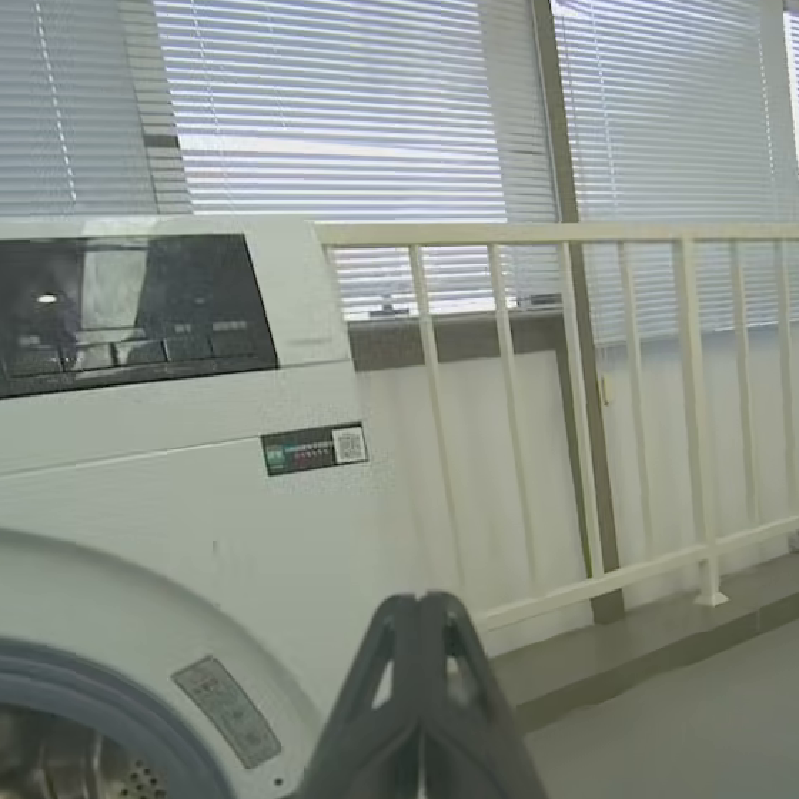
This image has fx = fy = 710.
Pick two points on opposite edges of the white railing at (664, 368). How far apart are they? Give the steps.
Actual size ~ 83.4 cm
Edges: (664, 224), (666, 573)
Apparent size = sqrt((666 - 664)**2 + (573 - 224)**2) = 349 px
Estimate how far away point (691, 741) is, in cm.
131.9
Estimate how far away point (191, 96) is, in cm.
128.4
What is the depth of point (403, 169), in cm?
150.9
